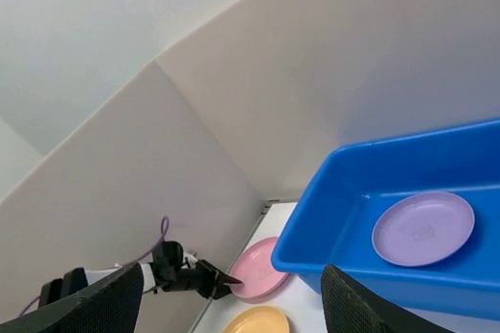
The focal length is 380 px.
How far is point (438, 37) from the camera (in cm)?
63.2
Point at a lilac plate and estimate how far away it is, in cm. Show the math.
Position in the image: (426, 226)
Edge pixels: (373, 245), (473, 212)
Span in the image = sqrt((473 - 373)**2 + (245 - 212)**2) = 105 px
Actual span ~ 19.9 cm
Distance from the camera = focal length * actual span / span in the image = 380 * 19.9 / 105 = 72.0 cm
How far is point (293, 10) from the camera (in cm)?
72.1
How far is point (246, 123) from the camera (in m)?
1.027
